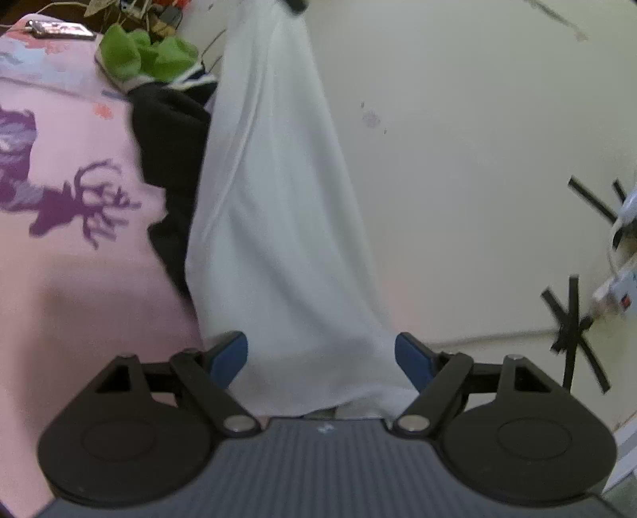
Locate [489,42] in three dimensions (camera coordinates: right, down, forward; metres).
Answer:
(0.292, -0.405, 0.347)

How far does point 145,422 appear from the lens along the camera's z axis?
49 mm

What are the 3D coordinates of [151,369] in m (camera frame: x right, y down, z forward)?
(-0.054, 0.031, 0.077)

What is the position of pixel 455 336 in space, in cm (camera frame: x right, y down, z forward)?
(17.4, 8.9, 36.2)

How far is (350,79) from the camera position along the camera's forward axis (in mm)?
451

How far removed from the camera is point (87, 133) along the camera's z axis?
223 millimetres

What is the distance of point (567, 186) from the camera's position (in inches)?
11.83

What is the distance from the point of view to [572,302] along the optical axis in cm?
29.1

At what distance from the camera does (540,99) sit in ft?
1.03

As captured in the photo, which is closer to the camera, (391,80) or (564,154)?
(564,154)

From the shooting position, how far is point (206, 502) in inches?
1.31

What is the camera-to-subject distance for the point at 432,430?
54mm

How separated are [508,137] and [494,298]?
23.4 cm

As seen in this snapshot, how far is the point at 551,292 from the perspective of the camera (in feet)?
1.00

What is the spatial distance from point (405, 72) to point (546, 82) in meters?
0.25

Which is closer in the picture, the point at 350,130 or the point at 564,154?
the point at 564,154

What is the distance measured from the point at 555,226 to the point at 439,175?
0.18 meters

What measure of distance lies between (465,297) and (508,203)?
0.470 ft

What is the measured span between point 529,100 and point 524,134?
71mm

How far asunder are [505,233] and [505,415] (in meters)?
0.36
